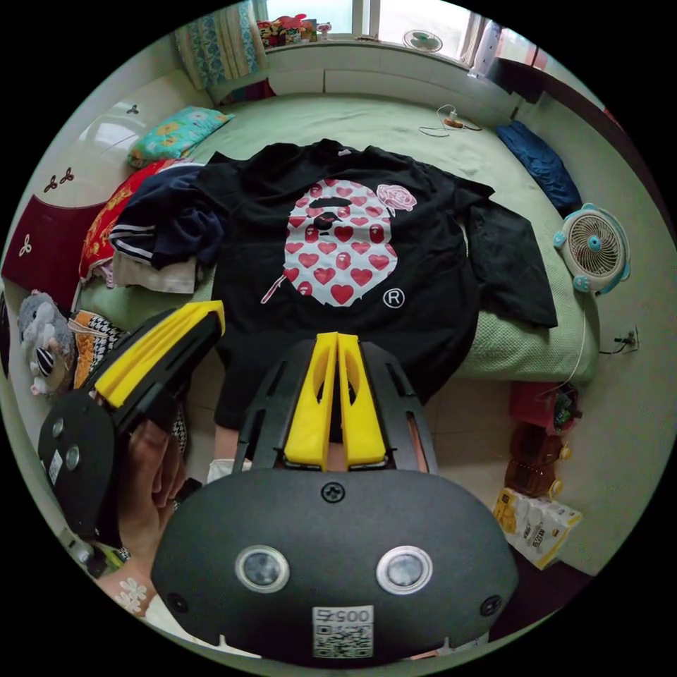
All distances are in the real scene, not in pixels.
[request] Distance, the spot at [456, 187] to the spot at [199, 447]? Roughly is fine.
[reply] Roughly 1.37 m.
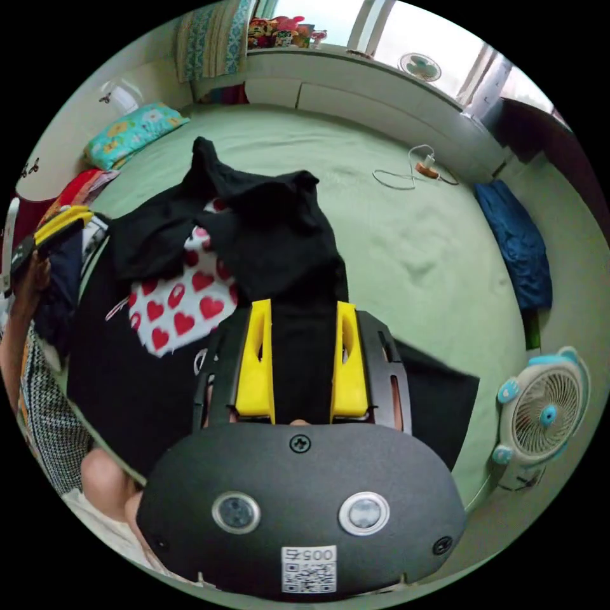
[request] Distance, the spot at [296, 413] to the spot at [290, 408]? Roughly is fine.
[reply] Roughly 0.01 m.
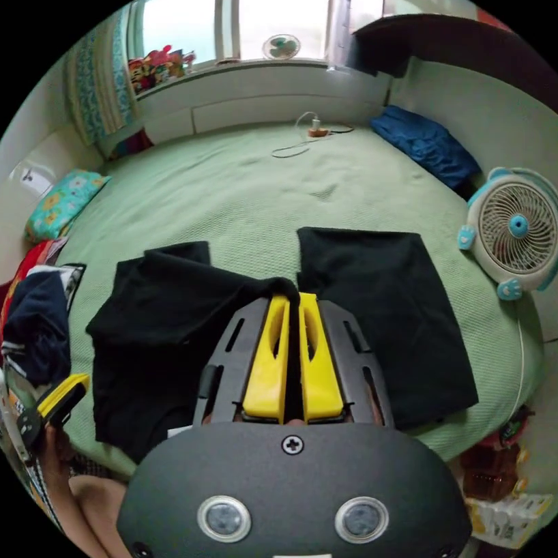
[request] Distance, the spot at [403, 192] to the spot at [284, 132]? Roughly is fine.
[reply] Roughly 0.74 m.
